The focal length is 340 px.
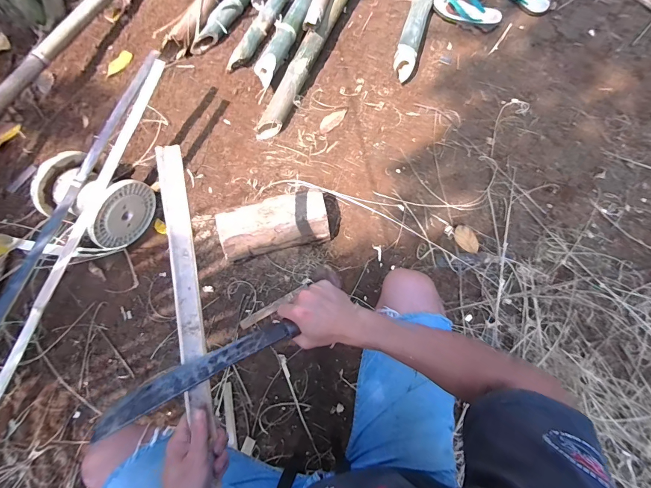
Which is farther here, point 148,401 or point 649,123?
point 649,123

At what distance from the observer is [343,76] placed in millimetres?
1149

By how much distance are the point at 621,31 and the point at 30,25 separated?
2.11 m

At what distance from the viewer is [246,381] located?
85.3 cm

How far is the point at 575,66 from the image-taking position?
1147 millimetres

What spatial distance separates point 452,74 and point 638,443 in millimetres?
1115

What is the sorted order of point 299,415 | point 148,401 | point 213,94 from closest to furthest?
1. point 148,401
2. point 299,415
3. point 213,94

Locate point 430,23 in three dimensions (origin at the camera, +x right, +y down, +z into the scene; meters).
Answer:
(0.378, -0.794, 1.221)

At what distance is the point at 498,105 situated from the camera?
1.10m

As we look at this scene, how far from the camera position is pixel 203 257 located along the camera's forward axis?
3.126 ft

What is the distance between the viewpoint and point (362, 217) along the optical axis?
989mm

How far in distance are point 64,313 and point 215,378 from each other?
17.79 inches

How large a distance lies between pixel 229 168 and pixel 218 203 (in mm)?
123

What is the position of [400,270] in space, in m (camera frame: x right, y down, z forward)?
(0.142, 0.051, 0.646)

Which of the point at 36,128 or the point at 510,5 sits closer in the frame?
the point at 36,128

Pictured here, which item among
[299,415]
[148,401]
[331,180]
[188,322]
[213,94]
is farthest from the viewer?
[213,94]

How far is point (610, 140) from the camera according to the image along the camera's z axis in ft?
3.47

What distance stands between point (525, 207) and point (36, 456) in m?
1.41

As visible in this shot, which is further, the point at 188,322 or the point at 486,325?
the point at 486,325

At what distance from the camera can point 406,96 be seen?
3.689 feet

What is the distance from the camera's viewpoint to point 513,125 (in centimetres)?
107.4

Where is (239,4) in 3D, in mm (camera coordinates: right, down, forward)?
(-298, -827, 1172)

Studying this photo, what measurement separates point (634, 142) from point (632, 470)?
0.93 metres
